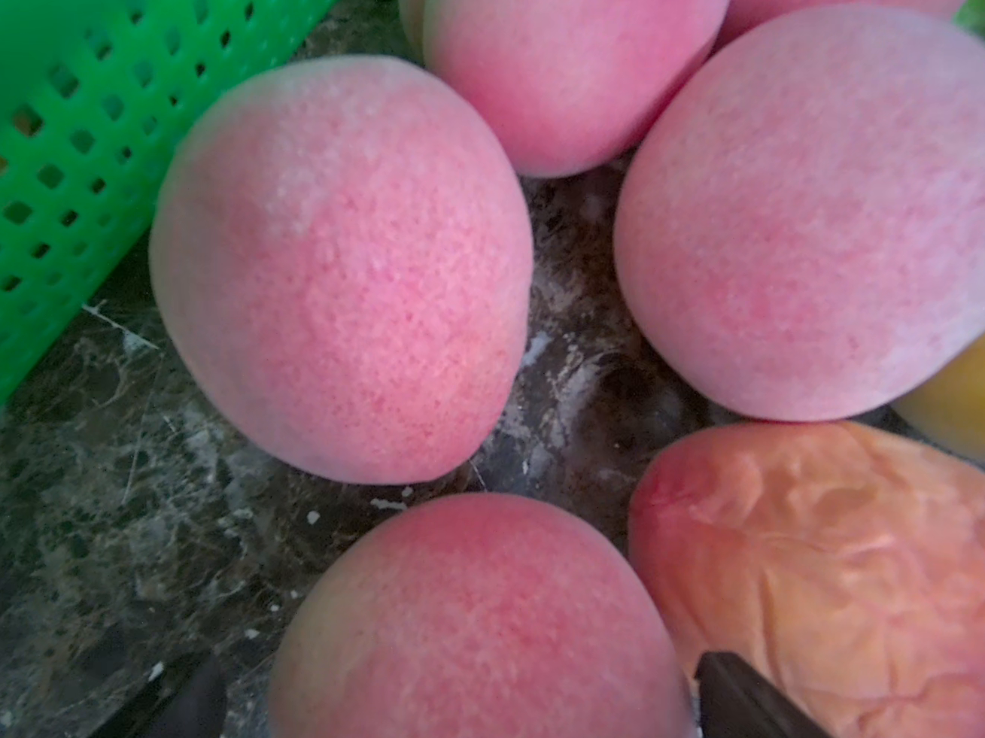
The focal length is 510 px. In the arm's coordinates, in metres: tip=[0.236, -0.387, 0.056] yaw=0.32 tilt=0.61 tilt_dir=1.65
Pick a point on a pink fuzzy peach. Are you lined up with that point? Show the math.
Pink fuzzy peach: pixel (481, 658)
Spot straight below the gripper: (457, 673)
Error right in the image ≈ 0.001 m
Error up in the image ≈ 0.011 m
Image right, in the arm's axes = (cos(yaw), sin(yaw)) = (cos(0.32), sin(0.32)) = (0.949, 0.315)
Image up, in the arm's axes = (-sin(yaw), cos(yaw)) = (-0.315, 0.949)
Move = error right × image right + error up × image up = 0.001 × (0.949, 0.315) + 0.011 × (-0.315, 0.949) = (-0.003, 0.011) m
Goal = tip + move = (0.236, -0.387) + (-0.003, 0.011) = (0.233, -0.376) m
Distance to move = √((-0.003)² + 0.011²) = 0.011 m
Lined up (within 0.02 m)? 0.011 < 0.02, so yes
